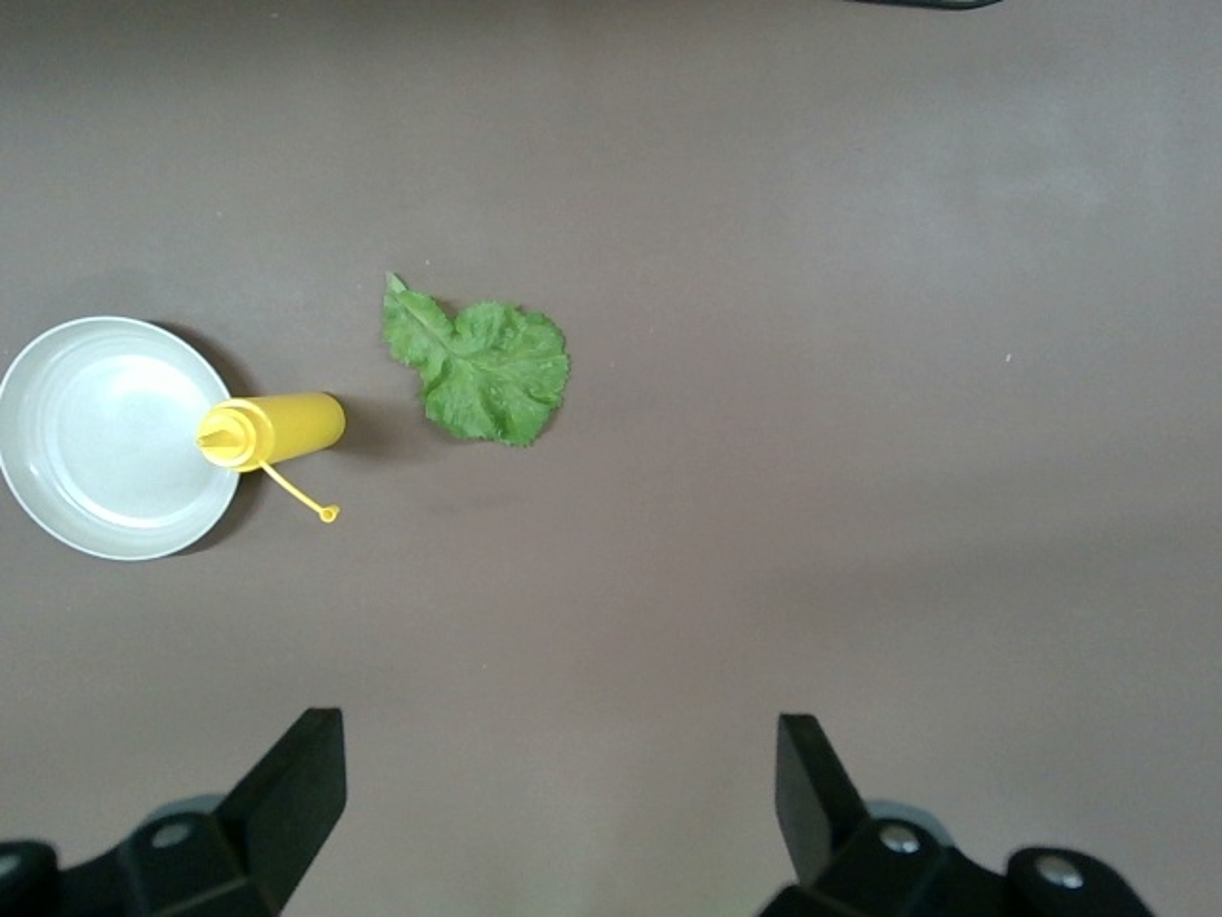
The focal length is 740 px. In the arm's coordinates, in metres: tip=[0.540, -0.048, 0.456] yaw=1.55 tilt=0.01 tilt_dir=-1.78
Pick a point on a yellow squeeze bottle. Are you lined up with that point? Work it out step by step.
Yellow squeeze bottle: pixel (249, 434)
Spot straight below the gripper: (604, 471)
Gap right in the picture ≈ -0.221 m
Gap up in the picture ≈ 0.044 m
Picture right, in the arm's axes = (cos(yaw), sin(yaw)) = (cos(1.55), sin(1.55)) = (0.021, 1.000)
Picture up, in the arm's axes = (-sin(yaw), cos(yaw)) = (-1.000, 0.021)
Move = gap right * picture right + gap up * picture up = -0.221 * (0.021, 1.000) + 0.044 * (-1.000, 0.021) = (-0.049, -0.220) m
Target = tip + move = (0.540, -0.048) + (-0.049, -0.220) = (0.491, -0.268) m
Length of the move = sqrt((-0.049)^2 + (-0.220)^2) = 0.225 m
Lined up (within 0.02 m)? 0.225 >= 0.02, so no
